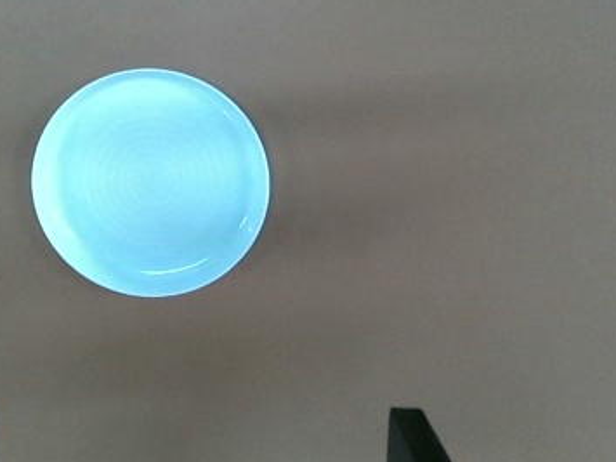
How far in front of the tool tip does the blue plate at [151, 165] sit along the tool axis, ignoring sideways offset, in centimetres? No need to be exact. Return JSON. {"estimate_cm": 38}
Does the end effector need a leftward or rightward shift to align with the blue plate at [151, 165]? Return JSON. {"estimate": "left"}
